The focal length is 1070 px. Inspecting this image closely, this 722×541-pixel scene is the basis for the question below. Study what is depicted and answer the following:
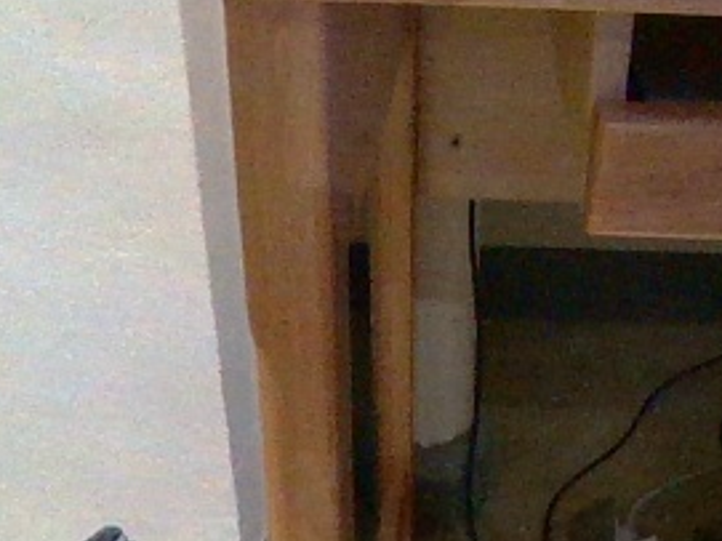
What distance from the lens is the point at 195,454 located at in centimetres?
84.0

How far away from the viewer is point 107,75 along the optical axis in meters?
0.700

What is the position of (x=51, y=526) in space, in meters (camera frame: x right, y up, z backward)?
(-0.253, -0.212, -0.889)

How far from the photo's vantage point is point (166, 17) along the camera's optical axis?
68.1 cm

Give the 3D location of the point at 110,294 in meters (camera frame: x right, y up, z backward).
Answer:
(-0.175, -0.018, -0.774)

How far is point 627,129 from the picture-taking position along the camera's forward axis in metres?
0.368

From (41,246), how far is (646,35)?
48.7cm

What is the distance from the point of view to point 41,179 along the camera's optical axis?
73.6 centimetres

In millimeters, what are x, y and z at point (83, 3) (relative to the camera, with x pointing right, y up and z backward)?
(-167, 161, -680)

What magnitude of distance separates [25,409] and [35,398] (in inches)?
0.59

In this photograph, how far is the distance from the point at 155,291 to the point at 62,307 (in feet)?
0.229

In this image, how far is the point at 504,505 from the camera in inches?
46.59

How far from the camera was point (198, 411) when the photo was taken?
81.9 cm

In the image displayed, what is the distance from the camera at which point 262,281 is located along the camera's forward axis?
1.427 ft

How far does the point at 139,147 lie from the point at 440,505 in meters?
0.601

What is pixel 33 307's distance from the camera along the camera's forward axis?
2.571ft

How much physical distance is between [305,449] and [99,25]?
33.8cm

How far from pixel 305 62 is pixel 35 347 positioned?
19.11 inches
